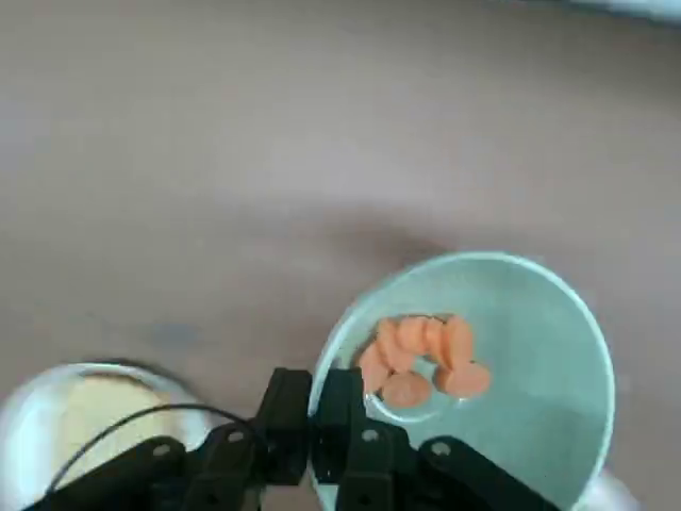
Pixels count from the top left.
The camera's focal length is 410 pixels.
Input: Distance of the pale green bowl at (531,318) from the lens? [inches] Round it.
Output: 6 inches
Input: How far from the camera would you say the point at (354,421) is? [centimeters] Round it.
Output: 11 centimeters
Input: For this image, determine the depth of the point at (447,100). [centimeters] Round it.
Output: 30 centimeters
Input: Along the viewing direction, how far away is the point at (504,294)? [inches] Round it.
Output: 7 inches
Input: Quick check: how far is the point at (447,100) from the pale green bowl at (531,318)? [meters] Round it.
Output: 0.19 meters
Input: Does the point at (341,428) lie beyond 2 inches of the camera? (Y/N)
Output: Y
